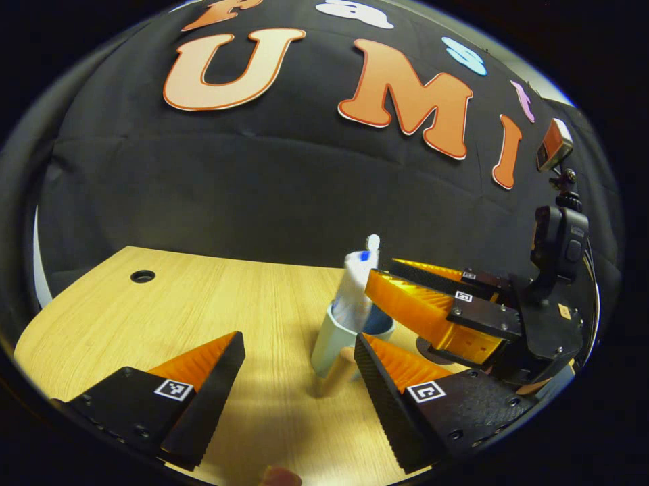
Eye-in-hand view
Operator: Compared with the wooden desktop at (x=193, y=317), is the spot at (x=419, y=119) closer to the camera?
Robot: No
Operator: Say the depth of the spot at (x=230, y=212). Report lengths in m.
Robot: Looking through the camera, the spot at (x=230, y=212) is about 0.441 m away.
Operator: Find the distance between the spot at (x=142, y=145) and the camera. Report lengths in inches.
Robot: The camera is separated from the spot at (x=142, y=145) by 12.1 in.
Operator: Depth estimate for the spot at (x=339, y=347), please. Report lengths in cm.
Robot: Relative to the camera, the spot at (x=339, y=347) sits at a depth of 19.5 cm.
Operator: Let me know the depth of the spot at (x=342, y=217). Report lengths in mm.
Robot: Seen from the camera, the spot at (x=342, y=217) lies at a depth of 503 mm.
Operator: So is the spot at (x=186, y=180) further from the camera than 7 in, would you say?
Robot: Yes
